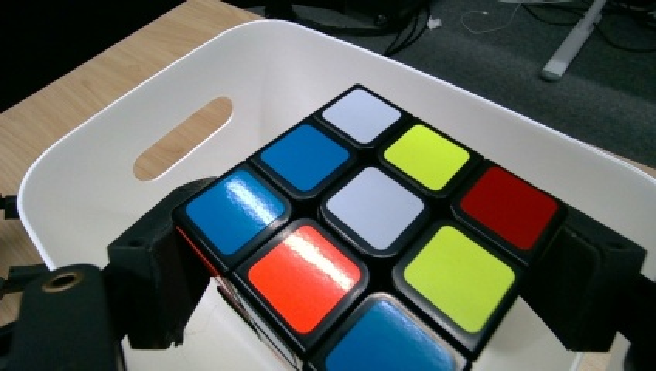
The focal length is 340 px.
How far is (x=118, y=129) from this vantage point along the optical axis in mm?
196

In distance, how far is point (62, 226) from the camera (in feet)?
0.557

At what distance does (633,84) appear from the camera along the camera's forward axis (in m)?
1.262

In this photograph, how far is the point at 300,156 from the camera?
3.17 inches

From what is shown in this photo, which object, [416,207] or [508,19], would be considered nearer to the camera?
[416,207]

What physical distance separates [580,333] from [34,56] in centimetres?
83.2

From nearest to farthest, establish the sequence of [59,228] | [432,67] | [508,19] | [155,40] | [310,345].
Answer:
[310,345], [59,228], [155,40], [432,67], [508,19]

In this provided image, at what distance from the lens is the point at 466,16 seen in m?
1.575

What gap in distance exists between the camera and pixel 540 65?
135.6cm

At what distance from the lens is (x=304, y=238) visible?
69 millimetres

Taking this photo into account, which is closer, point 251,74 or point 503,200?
point 503,200

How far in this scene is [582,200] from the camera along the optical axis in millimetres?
163

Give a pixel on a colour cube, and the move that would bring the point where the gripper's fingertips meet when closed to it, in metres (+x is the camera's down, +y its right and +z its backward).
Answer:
(372, 232), offset (0.003, 0.000, 0.043)

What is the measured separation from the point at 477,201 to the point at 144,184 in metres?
0.219

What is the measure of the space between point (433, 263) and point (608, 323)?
0.133 feet

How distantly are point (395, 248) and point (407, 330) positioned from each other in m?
0.015

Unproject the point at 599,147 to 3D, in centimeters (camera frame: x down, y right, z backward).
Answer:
(-12.6, 91.2, -111.8)

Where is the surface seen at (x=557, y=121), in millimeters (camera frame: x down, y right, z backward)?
(-228, 822, -1192)
